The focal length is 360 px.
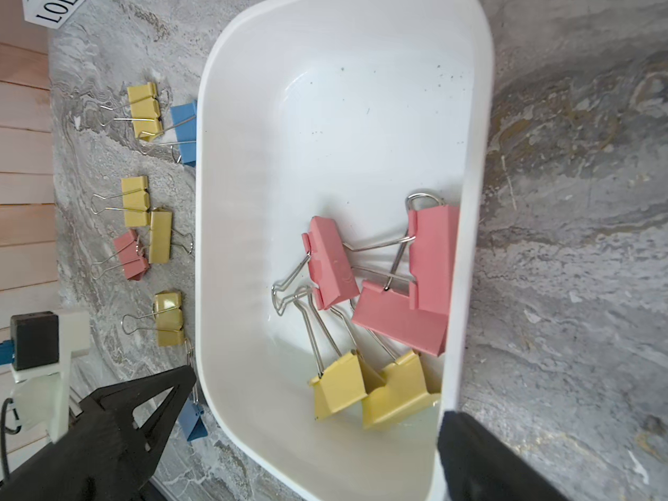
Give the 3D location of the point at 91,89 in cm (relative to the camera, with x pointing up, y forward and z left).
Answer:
(19.2, 40.1, 30.9)

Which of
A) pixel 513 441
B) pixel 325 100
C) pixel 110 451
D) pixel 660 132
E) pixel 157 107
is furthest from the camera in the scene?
pixel 157 107

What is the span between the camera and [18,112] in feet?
1.613

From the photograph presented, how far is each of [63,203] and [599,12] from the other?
0.614m

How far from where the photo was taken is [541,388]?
198 millimetres

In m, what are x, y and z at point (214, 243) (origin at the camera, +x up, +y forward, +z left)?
(0.005, 0.225, 0.080)

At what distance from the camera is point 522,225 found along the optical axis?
0.626 feet

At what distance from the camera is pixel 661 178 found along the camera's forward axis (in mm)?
165

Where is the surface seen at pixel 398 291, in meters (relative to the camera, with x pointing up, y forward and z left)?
(-0.021, 0.214, -0.035)

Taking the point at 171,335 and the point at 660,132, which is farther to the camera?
the point at 171,335

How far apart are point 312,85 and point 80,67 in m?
0.380

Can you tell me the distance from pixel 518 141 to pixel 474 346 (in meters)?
0.102

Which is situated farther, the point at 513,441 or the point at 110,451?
the point at 513,441

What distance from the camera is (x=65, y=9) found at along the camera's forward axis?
0.397 metres

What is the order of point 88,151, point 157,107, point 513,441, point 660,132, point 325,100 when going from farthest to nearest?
1. point 88,151
2. point 157,107
3. point 325,100
4. point 513,441
5. point 660,132

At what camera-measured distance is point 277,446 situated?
221 millimetres

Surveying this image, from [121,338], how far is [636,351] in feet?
1.569

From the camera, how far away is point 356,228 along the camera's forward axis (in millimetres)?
232

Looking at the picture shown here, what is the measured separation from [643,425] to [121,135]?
1.537 feet

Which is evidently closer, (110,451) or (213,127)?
(110,451)

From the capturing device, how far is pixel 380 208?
22.3 cm

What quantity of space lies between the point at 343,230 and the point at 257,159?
7.5 cm

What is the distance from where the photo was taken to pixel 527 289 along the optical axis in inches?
7.63
